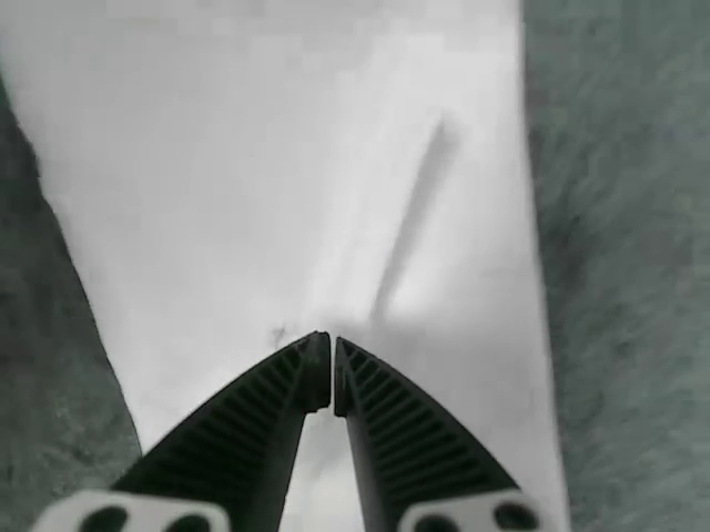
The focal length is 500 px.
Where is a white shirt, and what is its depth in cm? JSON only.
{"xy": [290, 188], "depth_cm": 14.1}
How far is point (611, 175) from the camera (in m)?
0.153
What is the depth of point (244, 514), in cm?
7.6
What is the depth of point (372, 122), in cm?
13.8
